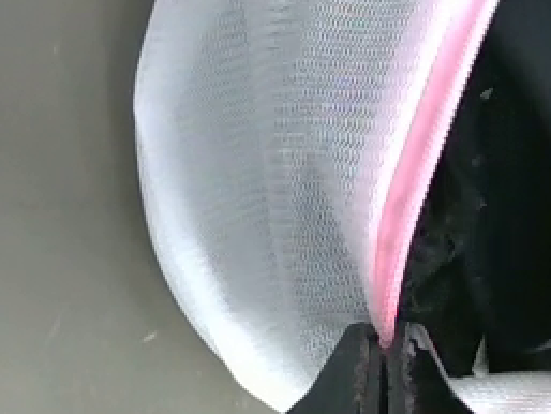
The range offset of the spot at (262, 56) beyond the spot at (404, 41) is 3.2 centimeters.
The range offset of the spot at (125, 222) beyond the spot at (545, 395) is 7.3 centimeters.
The range offset of the spot at (127, 335) beyond the spot at (386, 101) is 11.0 centimeters.
The camera's distance to the spot at (511, 155) comes out to 17.3 centimeters.
